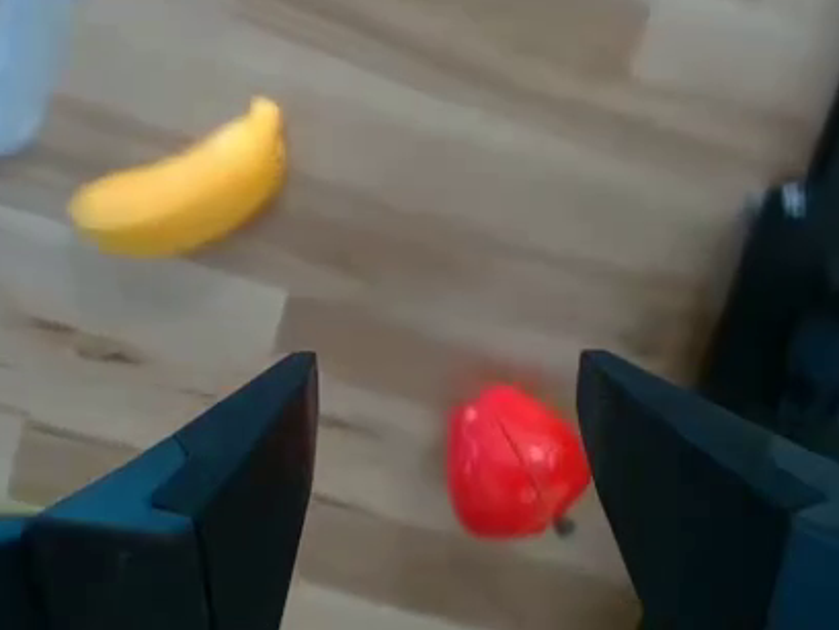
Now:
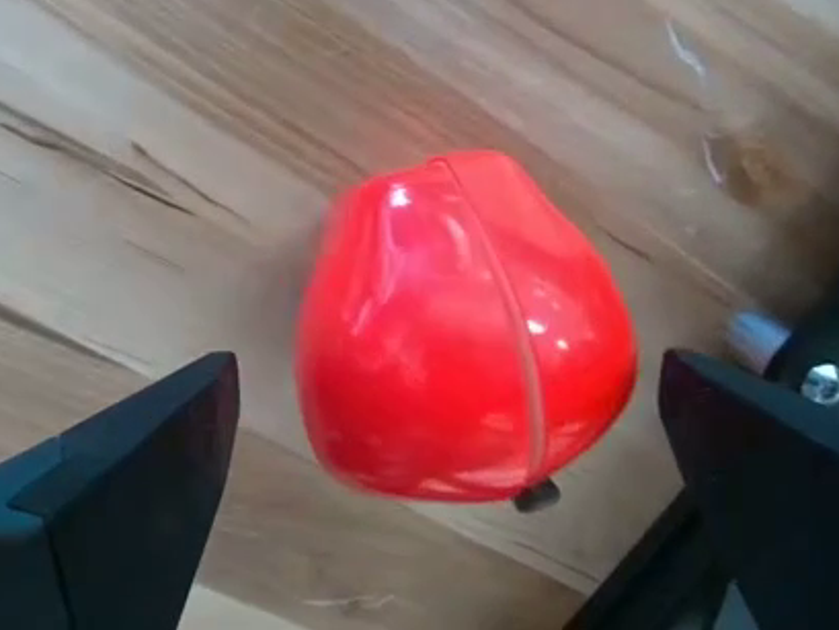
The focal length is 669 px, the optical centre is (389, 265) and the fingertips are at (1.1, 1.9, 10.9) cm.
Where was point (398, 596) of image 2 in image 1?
[532, 610]
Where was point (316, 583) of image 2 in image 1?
[490, 606]
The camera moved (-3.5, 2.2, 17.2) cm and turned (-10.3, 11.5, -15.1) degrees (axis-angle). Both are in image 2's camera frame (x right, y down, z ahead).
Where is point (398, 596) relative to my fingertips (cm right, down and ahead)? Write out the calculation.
Match in image 1: (532, 610)
Lens distortion: small
With the camera's turn undone = (532, 610) rotated by (10.3, -11.5, 15.1) degrees = (320, 474)
Parallax in y = 474 − 596 = -122 px
Pixels from centre = 474 − 265 = 209 px
Depth = (focal length × move down − pixels from centre × move ahead) / parallax = (669 × 2.2 − 209 × 17.2) / (-122) = (1471.8 − 3594.8) / (-122) = -2123 / (-122) = 17.4 cm
Right of the camera = (x − centre x) × depth / focal length = (398 − 389) × 17.4 / 669 = 0.2 cm
Down from the camera = (y − centre y) × depth / focal length = (596 − 265) × 17.4 / 669 = 8.6 cm
Offset = (right, down, depth) − fingertips = (0.2, 8.6, 17.4) − (1.1, 1.9, 10.9) = (-0.9, 6.7, 6.5) cm
Between the fingers? no
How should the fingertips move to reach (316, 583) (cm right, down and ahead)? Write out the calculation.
Match in image 1: (490, 606)
Lens distortion: small
With the camera's turn undone = (490, 606) rotated by (10.3, -11.5, 15.1) degrees = (283, 464)
Parallax in y = 464 − 583 = -119 px
Pixels from centre = 464 − 265 = 199 px
Depth = (focal length × move down − pixels from centre × move ahead) / parallax = (669 × 2.2 − 199 × 17.2) / (-119) = (1471.8 − 3422.8) / (-119) = -1951 / (-119) = 16.4 cm
Right of the camera = (x − centre x) × depth / focal length = (316 − 389) × 16.4 / 669 = -1.8 cm
Down from the camera = (y − centre y) × depth / focal length = (583 − 265) × 16.4 / 669 = 7.8 cm
Offset = (right, down, depth) − fingertips = (-1.8, 7.8, 16.4) − (1.1, 1.9, 10.9) = (-2.9, 5.9, 5.5) cm
Between the fingers? no
